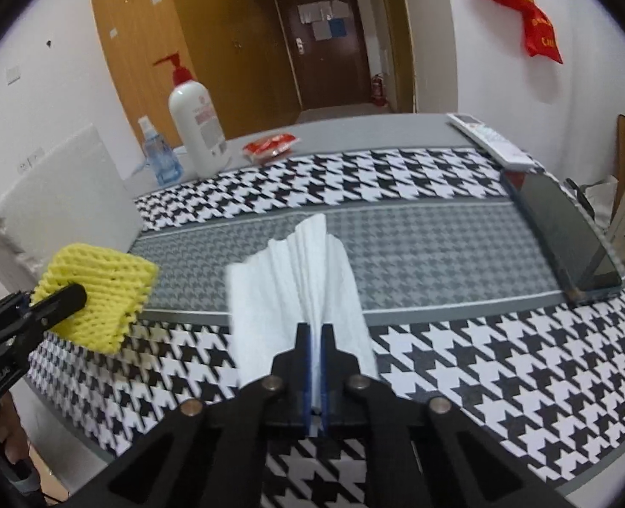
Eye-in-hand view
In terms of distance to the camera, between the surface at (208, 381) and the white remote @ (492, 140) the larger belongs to the white remote @ (492, 140).
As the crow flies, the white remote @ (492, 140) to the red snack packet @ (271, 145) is 296 mm.
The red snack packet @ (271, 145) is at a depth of 330 mm.
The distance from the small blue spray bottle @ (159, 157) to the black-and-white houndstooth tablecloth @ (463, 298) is 458 mm.
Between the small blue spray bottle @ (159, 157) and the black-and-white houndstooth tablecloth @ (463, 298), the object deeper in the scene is the small blue spray bottle.
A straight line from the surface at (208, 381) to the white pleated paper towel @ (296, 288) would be 79 mm long.
